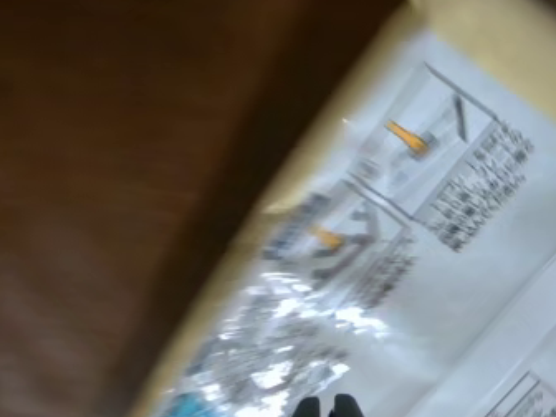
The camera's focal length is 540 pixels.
Which one is less deep in the scene, the spot at (255, 249) or the spot at (536, 148)? Answer in JSON.
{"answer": "spot at (536, 148)"}
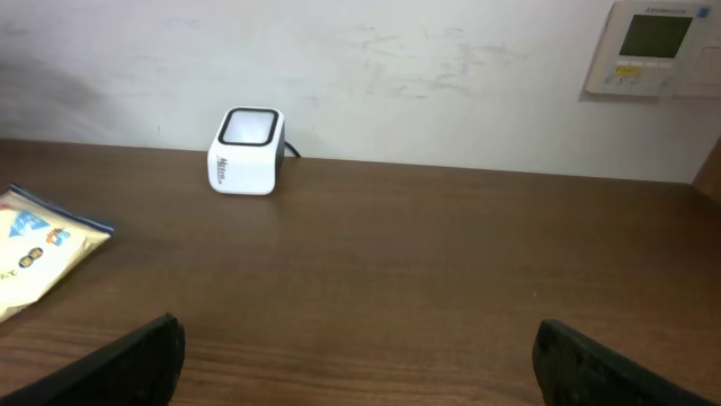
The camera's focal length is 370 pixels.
Which one is less deep in the scene, the spot at (35, 186) or the spot at (76, 314)? Answer in JSON.
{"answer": "spot at (76, 314)"}
